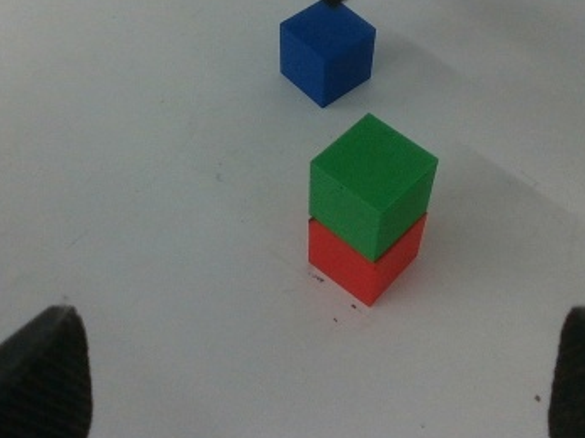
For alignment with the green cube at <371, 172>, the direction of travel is right.
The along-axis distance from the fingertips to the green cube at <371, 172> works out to 278 millimetres.
